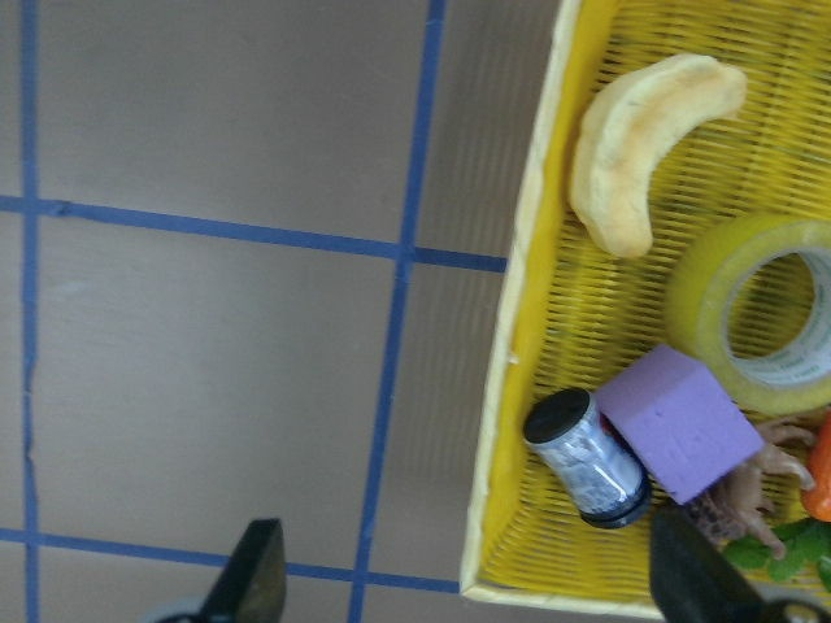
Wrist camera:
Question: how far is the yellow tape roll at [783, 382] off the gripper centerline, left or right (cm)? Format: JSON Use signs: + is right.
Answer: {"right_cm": 19.5}

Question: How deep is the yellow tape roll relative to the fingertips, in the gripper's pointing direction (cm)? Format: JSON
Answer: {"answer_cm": 18.1}

